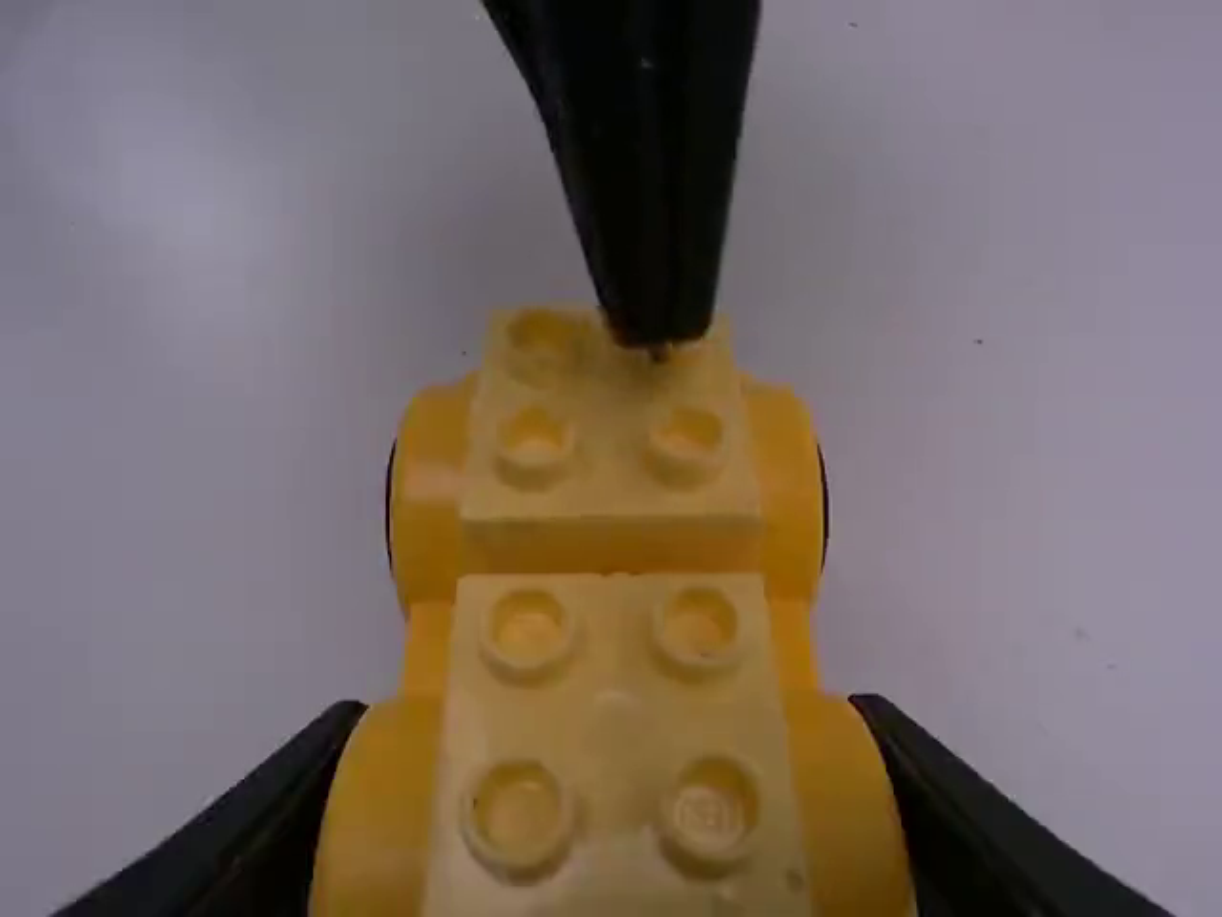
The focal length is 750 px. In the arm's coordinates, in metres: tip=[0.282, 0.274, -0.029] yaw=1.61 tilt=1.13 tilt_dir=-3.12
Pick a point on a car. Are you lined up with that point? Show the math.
Car: at (615, 738)
Going straight down, the gripper lands at: (618, 742)
Gap right in the image: about -0.001 m
Gap up in the image: about -0.009 m
Image right, in the arm's axes = (cos(yaw), sin(yaw)) = (cos(1.61), sin(1.61)) = (-0.039, 0.999)
Image up, in the arm's axes = (-sin(yaw), cos(yaw)) = (-0.999, -0.039)
Move = gap right * image right + gap up * image up = -0.001 * (-0.039, 0.999) + (-0.009) * (-0.999, -0.039) = (0.009, -0.001) m
Target = tip + move = (0.282, 0.274) + (0.009, -0.001) = (0.291, 0.273) m
Distance to move = sqrt(0.009^2 + (-0.001)^2) = 0.009 m
Lined up (within 0.02 m)? 0.009 < 0.02, so yes
